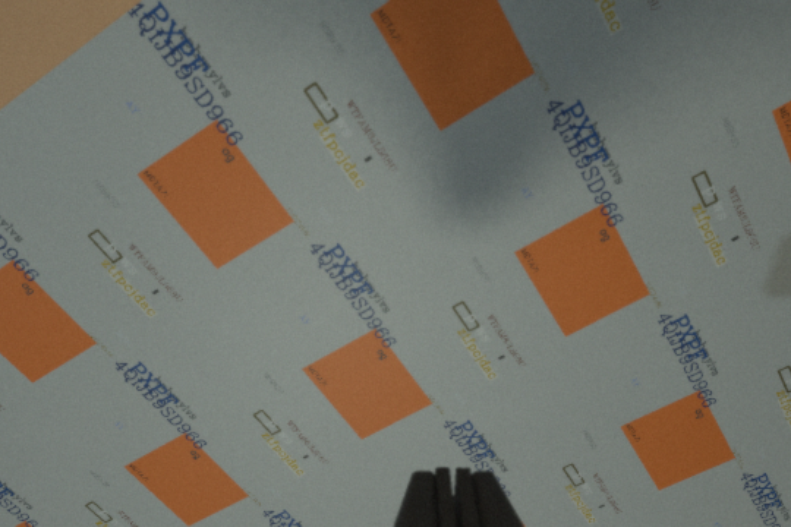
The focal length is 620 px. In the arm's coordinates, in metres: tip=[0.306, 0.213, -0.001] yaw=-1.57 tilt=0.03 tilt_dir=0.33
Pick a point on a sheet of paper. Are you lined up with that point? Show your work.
Sheet of paper: at (412, 268)
Spot straight below the gripper: (431, 317)
Offset right in the image ≈ -0.005 m
Offset up in the image ≈ 0.013 m
Image right, in the arm's axes = (cos(yaw), sin(yaw)) = (cos(-1.57), sin(-1.57)) = (0.001, -1.000)
Image up, in the arm's axes = (-sin(yaw), cos(yaw)) = (1.000, 0.001)
Move = offset right × image right + offset up × image up = -0.005 × (0.001, -1.000) + 0.013 × (1.000, 0.001) = (0.013, 0.005) m
Goal = tip + move = (0.306, 0.213) + (0.013, 0.005) = (0.319, 0.218) m
Distance to move = √(0.013² + 0.005²) = 0.014 m
Lined up (within 0.02 m)? 0.014 < 0.02, so yes
